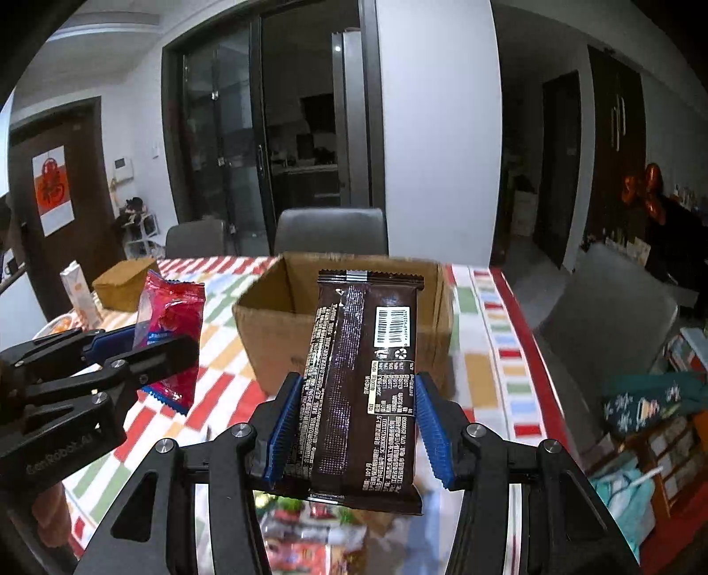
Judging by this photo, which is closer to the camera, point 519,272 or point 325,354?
point 325,354

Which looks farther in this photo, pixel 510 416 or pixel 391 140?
pixel 391 140

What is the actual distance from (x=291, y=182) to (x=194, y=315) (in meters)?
3.604

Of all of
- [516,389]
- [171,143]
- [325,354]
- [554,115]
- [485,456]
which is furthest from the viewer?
[554,115]

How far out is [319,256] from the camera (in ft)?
1.235

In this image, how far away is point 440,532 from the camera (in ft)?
0.623

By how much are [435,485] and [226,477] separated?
0.263 meters

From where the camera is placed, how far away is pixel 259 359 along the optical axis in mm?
305

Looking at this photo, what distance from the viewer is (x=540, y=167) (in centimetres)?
247.9

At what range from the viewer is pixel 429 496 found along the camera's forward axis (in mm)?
227

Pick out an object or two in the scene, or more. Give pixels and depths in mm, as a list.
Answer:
- white barcode (392,327): 128 mm

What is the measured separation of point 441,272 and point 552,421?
10.15 inches

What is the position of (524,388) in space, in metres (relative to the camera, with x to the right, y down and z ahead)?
(0.243, 0.121, 0.332)

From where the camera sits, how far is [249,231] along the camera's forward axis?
1.763 m

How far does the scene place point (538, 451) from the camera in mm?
62

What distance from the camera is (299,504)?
22.3cm

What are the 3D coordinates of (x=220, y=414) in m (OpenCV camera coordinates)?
(-0.191, 0.152, 0.323)

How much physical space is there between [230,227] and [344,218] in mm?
1296
